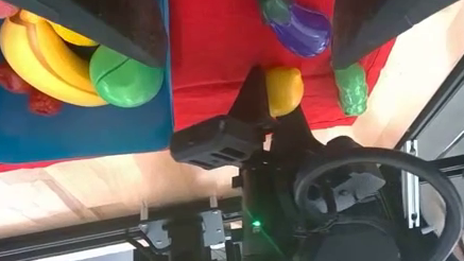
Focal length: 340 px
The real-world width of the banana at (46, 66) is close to 3 centimeters.
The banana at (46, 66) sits 22 centimeters from the camera.
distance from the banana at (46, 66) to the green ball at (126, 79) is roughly 5 centimeters
